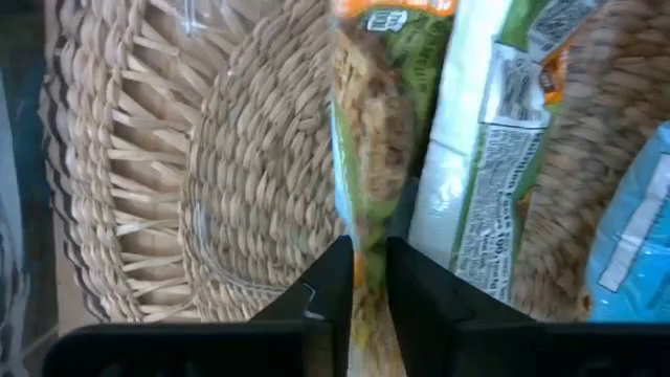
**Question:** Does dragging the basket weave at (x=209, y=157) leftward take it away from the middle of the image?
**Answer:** yes

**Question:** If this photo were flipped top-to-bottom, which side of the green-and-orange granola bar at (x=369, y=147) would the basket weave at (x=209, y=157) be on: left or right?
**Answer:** left

